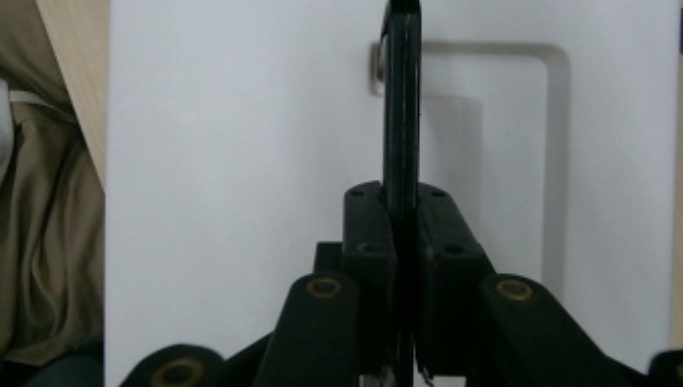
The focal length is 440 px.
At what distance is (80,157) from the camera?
17.76 inches

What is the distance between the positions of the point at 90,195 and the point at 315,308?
440 millimetres

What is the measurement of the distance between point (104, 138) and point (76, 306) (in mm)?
189

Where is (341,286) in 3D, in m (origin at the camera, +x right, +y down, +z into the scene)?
(0.000, 0.015, 0.073)

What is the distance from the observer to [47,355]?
0.452 meters

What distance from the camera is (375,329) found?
0.253 feet

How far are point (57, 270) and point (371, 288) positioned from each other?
1.467 feet

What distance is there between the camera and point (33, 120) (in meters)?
0.419

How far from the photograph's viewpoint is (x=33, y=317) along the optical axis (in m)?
0.431

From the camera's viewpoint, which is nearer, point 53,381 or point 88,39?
point 53,381

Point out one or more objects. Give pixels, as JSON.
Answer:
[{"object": "handle", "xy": [404, 94]}, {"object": "lid", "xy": [246, 144]}]

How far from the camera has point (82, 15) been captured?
35.2cm

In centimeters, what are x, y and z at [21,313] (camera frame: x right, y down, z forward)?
(-30.7, 11.4, 42.8)

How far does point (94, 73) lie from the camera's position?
1.152 ft

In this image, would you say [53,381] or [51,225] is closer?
[53,381]

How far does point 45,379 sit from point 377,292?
339mm

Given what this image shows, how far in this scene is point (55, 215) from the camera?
1.399 feet

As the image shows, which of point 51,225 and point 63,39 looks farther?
point 51,225
